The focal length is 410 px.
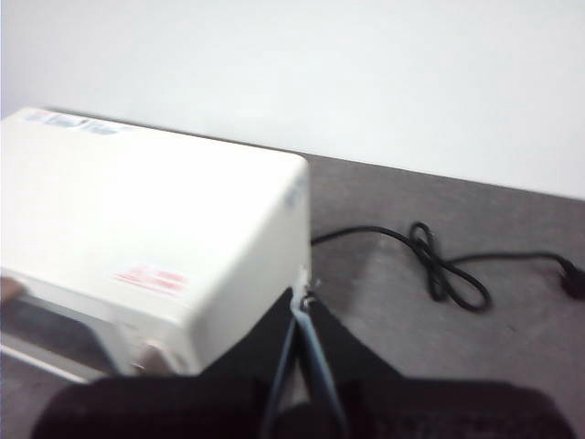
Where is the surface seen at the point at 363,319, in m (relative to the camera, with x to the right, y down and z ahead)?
(0.075, 0.120, 0.488)

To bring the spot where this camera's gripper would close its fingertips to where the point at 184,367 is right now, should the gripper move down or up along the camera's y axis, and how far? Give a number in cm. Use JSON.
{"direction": "down", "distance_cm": 8.0}

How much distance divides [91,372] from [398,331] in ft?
1.052

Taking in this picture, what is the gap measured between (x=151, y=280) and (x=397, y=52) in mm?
485

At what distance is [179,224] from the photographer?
322 millimetres

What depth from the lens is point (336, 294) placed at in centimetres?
51.9

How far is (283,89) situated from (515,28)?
13.70 inches

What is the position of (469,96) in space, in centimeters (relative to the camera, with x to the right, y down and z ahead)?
(24.5, -17.6, 59.9)

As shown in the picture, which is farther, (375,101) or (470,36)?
(375,101)

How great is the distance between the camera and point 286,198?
364 millimetres

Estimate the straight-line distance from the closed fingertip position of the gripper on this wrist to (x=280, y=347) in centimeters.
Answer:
4.4

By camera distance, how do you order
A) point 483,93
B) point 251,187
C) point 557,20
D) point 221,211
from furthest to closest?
1. point 483,93
2. point 557,20
3. point 251,187
4. point 221,211

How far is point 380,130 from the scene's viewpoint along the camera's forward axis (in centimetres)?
69.0

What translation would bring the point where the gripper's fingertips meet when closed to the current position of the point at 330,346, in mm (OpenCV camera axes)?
(7, 2, -43)

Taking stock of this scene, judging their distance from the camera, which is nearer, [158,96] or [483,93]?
[483,93]

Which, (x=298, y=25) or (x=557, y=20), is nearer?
(x=557, y=20)

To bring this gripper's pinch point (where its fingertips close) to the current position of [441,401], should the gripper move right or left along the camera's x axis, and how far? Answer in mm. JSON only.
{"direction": "right", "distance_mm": 19}

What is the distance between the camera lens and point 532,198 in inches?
25.26

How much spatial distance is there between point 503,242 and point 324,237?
247 mm

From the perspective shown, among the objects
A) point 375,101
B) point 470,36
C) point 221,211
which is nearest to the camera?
point 221,211

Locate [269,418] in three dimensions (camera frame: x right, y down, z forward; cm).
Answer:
(-0.6, 3.8, 7.8)

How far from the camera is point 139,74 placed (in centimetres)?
77.6

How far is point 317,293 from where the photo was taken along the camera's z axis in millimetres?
522

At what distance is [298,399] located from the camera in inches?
15.42

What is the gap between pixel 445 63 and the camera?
580 millimetres

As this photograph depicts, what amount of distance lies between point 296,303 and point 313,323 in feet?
0.042

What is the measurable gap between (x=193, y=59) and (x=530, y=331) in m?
0.649
